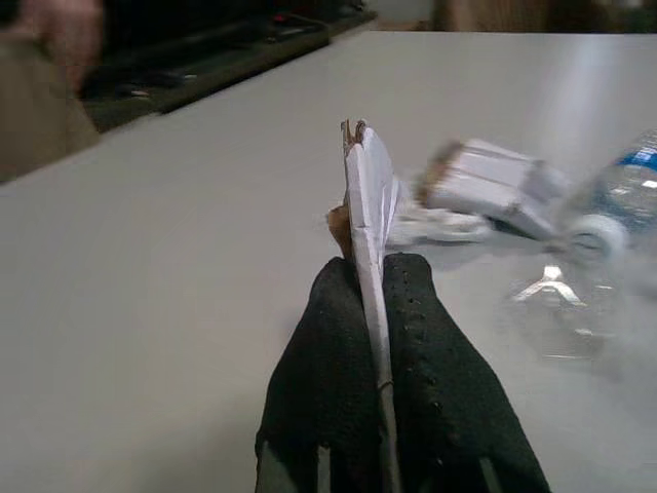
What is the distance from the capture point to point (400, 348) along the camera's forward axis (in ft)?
0.215

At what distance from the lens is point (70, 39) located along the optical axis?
50.0 centimetres

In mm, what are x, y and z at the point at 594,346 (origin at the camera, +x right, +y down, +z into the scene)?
(136, 50, 215)

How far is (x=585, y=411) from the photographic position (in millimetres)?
188

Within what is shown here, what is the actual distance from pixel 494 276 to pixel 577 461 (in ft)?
0.377

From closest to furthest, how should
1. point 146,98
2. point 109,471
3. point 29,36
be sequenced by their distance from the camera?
point 109,471, point 29,36, point 146,98

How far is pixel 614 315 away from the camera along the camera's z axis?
0.754 feet

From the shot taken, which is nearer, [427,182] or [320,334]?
[320,334]

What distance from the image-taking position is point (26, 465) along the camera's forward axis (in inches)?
7.43

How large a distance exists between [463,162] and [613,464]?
0.682ft

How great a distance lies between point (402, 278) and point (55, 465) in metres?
0.194

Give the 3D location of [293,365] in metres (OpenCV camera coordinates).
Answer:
(-0.006, 0.018, 0.065)

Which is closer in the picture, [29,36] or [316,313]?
[316,313]

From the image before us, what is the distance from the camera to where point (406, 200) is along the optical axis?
0.306 metres

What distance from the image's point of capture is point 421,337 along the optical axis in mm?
65

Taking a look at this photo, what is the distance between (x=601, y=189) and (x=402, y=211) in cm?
13.2

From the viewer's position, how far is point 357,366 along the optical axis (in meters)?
0.062

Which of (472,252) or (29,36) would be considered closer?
(472,252)

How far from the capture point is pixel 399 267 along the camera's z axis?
8.4cm

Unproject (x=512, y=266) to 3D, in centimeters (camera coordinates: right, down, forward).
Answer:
(11.7, 1.1, 26.8)

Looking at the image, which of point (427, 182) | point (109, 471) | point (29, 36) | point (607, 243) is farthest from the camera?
point (29, 36)

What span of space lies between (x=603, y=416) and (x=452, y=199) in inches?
6.13

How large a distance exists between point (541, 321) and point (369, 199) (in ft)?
0.625
